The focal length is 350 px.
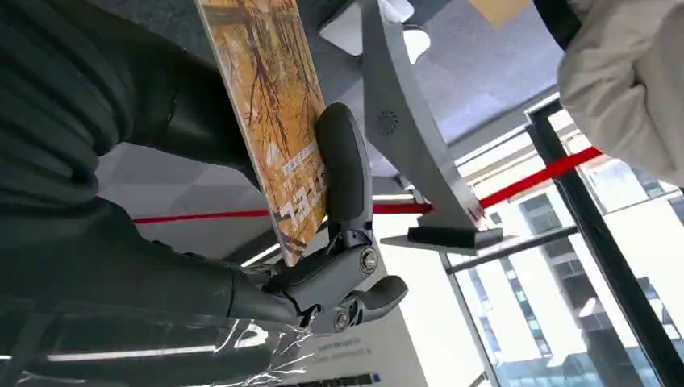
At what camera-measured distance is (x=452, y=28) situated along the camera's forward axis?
1712 mm

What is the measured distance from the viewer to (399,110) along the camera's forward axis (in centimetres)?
120.4

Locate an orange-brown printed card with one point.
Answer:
(273, 120)

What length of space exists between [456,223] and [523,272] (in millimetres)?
2640

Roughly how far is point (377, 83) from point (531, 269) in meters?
2.77

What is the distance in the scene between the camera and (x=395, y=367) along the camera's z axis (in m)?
2.99

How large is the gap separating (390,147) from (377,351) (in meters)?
2.45

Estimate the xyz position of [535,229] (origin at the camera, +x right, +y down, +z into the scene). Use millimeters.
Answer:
(1789, 309, 3210)

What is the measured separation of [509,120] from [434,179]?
7.923 feet

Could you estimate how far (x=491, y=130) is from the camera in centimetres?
321.4

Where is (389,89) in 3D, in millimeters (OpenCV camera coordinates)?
(167, -377, 1229)

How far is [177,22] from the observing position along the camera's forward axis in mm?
1156

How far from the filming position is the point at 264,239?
12.449ft

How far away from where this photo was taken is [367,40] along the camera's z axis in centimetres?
128.7

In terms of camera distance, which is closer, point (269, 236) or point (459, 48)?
point (459, 48)

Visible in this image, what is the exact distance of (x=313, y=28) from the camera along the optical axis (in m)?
1.39
